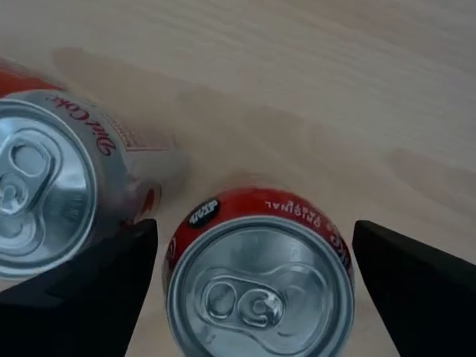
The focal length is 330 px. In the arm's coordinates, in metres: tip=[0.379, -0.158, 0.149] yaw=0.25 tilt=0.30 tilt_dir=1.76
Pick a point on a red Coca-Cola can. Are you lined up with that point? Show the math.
Red Coca-Cola can: at (258, 283)
Spot straight below the gripper: (257, 236)
Error right in the image ≈ -0.002 m
Error up in the image ≈ -0.010 m
Image right, in the arm's axes = (cos(yaw), sin(yaw)) = (cos(0.25), sin(0.25)) = (0.969, 0.247)
Image up, in the arm's axes = (-sin(yaw), cos(yaw)) = (-0.247, 0.969)
Move = error right * image right + error up * image up = -0.002 * (0.969, 0.247) + (-0.010) * (-0.247, 0.969) = (0.001, -0.010) m
Goal = tip + move = (0.379, -0.158) + (0.001, -0.010) = (0.380, -0.168) m
Length of the move = sqrt(0.001^2 + (-0.010)^2) = 0.010 m
Lined up (within 0.02 m)? 0.010 < 0.02, so yes
